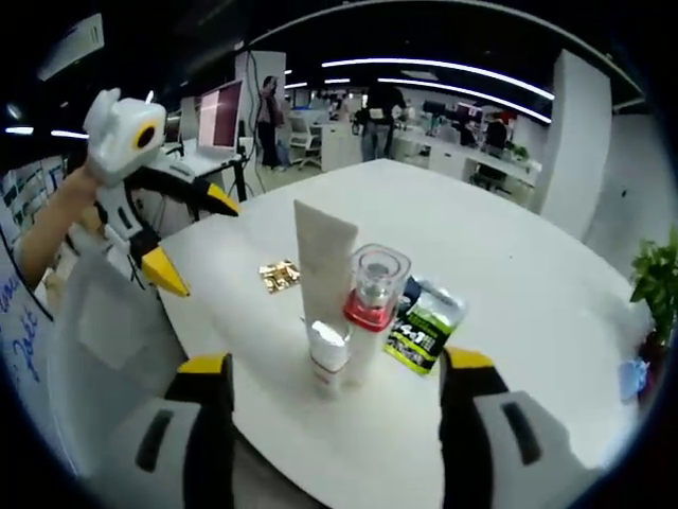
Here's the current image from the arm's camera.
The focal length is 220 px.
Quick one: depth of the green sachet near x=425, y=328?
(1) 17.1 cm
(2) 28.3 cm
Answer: (2) 28.3 cm
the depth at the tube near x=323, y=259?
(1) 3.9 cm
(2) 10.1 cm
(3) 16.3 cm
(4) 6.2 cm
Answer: (3) 16.3 cm
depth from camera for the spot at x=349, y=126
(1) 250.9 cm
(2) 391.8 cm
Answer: (1) 250.9 cm
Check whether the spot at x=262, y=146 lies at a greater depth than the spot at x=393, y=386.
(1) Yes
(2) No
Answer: (1) Yes
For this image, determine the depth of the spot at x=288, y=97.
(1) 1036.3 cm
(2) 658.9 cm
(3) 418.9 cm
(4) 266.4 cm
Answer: (3) 418.9 cm
